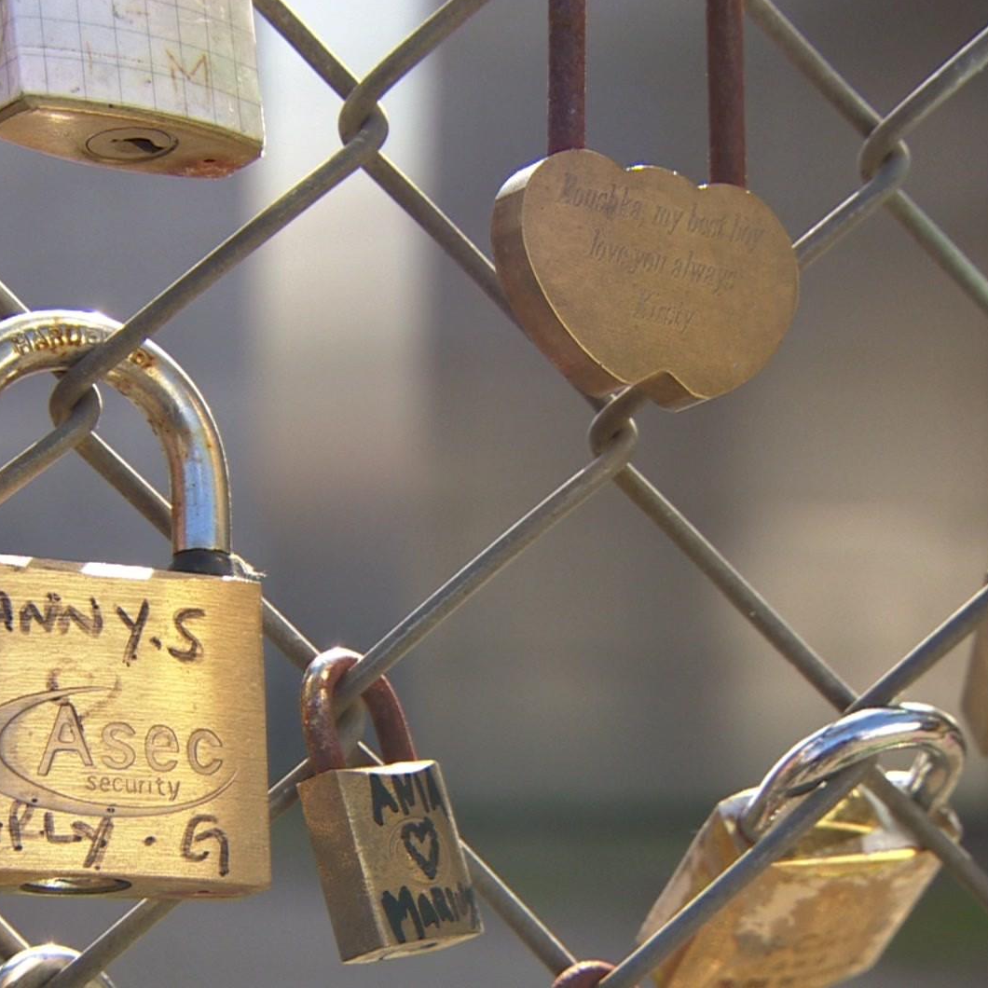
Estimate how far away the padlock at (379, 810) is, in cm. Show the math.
Edge pixels: (335, 647), (412, 956)
Physical size ≈ 4.2 cm
Apparent size = √((412 - 335)² + (956 - 647)²) = 318 px
Focal length ≈ 4830 px
Depth = focal length · physical size / apparent size = 4830 · 4.2 / 318 = 63.8 cm
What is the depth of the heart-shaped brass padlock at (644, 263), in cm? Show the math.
Edge pixels: (496, 274), (800, 274)
Physical size ≈ 4.1 cm
Apparent size = 800 - 496 = 304 px
Depth = focal length · physical size / apparent size = 4830 · 4.1 / 304 = 65.1 cm
